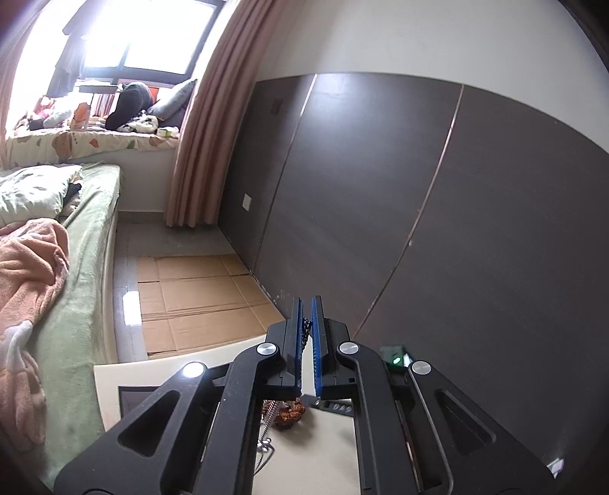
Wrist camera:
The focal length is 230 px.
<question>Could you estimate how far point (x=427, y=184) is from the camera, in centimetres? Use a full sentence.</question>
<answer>Point (x=427, y=184) is at a depth of 62.7 cm.</answer>
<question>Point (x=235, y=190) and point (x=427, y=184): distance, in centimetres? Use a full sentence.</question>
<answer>In the real scene, point (x=235, y=190) and point (x=427, y=184) are separated by 131.0 cm, point to point.</answer>
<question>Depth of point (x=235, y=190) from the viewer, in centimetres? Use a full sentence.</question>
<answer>Along the camera's viewing axis, point (x=235, y=190) is 159.0 cm out.</answer>
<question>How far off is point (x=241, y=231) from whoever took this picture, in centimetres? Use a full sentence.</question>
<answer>Point (x=241, y=231) sits 151.6 cm from the camera.</answer>
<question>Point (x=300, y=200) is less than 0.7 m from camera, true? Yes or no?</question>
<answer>No.</answer>
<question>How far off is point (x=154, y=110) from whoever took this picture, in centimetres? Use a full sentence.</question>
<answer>From where the picture was taken, point (x=154, y=110) is about 135.7 cm away.</answer>
